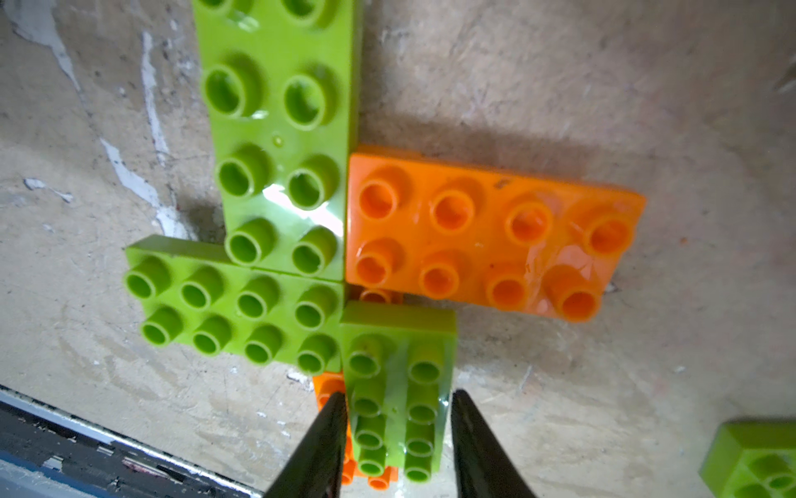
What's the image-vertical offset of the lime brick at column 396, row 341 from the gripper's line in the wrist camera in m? 0.033 up
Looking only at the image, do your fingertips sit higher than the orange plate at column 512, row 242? no
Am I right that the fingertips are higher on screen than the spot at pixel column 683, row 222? no
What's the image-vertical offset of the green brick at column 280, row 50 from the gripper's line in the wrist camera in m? 0.096 up
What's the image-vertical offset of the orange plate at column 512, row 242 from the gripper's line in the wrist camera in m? 0.060 up
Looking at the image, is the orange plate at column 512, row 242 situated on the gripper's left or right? right
